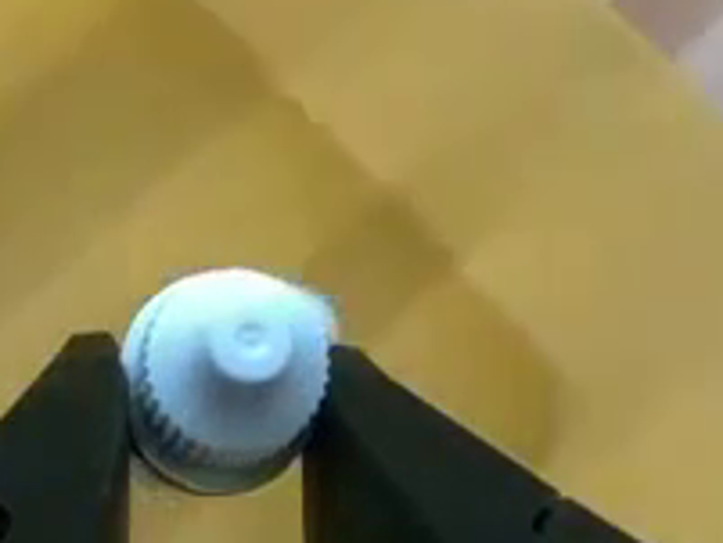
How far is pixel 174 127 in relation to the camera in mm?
198

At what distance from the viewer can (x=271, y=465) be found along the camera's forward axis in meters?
0.10

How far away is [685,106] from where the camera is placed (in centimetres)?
15.0

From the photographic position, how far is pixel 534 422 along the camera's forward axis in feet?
0.68

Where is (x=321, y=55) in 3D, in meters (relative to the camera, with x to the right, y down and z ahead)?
(-0.007, -0.037, 0.202)

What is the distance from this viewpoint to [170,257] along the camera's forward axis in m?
0.19

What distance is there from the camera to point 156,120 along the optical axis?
197 millimetres

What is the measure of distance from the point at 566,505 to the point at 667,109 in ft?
0.29

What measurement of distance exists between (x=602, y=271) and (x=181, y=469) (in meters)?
0.11

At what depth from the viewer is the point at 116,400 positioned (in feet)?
0.29

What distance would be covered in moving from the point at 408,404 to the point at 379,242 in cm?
11.4

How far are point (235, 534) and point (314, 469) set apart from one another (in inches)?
3.92

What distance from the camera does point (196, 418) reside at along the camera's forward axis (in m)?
0.09

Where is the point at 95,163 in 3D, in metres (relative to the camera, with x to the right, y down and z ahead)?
(-0.045, -0.018, 0.192)
